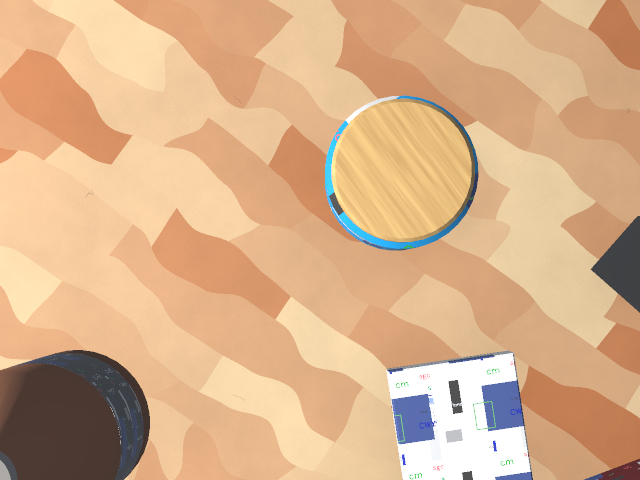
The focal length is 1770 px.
Depth to the jar located at (400, 173), please. approx. 0.956 m
Depth to pixel (482, 106), please. approx. 1.066 m
Depth to pixel (463, 472), please. approx. 1.032 m
Depth to pixel (322, 67), please. approx. 1.066 m
